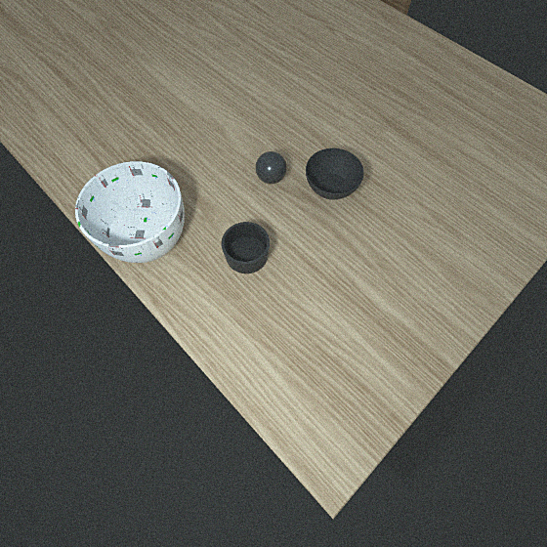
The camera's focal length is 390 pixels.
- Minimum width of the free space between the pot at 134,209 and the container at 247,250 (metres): 0.067 metres
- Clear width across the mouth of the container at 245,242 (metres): 0.068 metres
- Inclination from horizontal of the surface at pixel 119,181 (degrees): 84 deg
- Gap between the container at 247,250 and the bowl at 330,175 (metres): 0.117 metres
